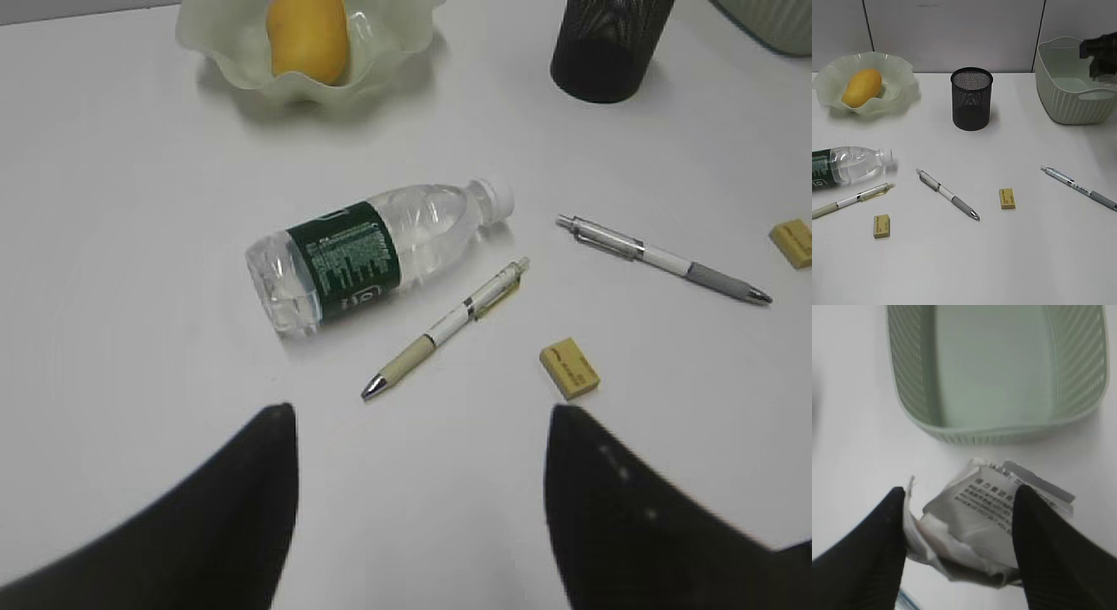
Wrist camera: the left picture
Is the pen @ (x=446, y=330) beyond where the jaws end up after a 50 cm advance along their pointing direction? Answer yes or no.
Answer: no
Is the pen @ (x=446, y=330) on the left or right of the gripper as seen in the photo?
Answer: right
